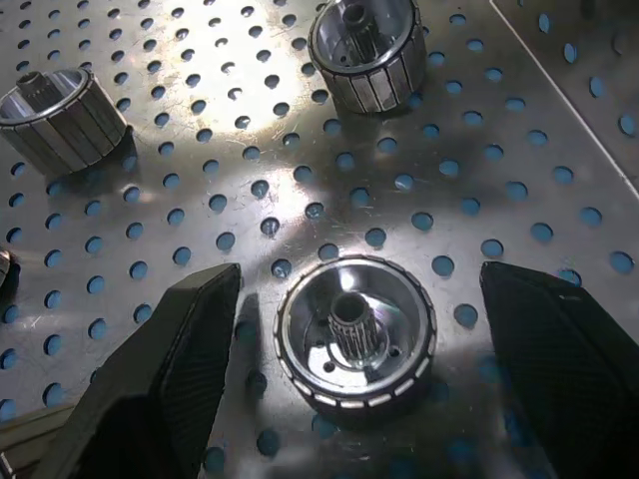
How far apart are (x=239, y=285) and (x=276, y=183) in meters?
0.04

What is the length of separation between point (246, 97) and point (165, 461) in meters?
0.12

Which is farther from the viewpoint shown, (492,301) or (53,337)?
(53,337)

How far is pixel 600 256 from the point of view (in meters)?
0.10

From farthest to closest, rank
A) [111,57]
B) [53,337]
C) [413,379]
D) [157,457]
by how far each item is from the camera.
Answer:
[111,57] > [53,337] > [413,379] > [157,457]

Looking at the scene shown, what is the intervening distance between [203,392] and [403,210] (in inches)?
2.89

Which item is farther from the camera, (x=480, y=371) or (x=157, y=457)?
(x=480, y=371)

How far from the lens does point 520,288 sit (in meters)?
0.08

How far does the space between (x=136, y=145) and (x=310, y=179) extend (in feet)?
0.23

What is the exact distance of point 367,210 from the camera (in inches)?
4.60

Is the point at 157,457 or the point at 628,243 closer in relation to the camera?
the point at 157,457

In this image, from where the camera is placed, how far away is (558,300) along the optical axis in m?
0.07

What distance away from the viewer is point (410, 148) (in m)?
0.12

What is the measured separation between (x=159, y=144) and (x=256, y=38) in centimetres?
6.0

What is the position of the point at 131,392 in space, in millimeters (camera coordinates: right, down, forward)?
(-28, 23, 57)

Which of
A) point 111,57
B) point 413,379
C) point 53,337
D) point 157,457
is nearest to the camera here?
point 157,457

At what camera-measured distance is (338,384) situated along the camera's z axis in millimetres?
95

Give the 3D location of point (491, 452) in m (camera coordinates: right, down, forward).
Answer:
(0.039, 0.049, 0.088)

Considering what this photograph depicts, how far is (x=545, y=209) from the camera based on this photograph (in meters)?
0.11

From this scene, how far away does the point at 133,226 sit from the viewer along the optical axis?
12.9 cm

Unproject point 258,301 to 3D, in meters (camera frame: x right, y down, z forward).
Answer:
(-0.018, 0.018, 0.111)

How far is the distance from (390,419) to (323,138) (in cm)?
8.8

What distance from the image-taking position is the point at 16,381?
0.364 feet
